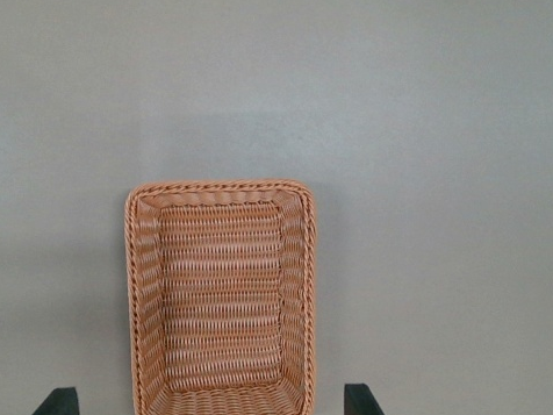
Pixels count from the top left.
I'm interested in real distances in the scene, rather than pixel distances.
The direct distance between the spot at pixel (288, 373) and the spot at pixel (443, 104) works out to 0.445 m.
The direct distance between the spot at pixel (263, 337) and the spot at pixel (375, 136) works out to 0.329 m.
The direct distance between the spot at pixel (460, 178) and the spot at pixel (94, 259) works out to 0.532 m.
